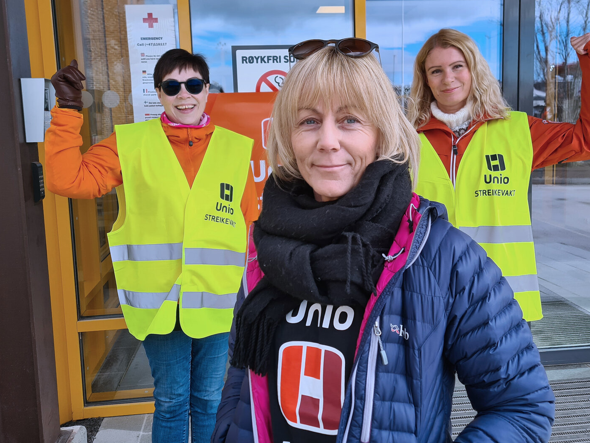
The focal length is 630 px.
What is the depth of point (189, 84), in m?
2.000
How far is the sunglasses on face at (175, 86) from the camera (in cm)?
202.5
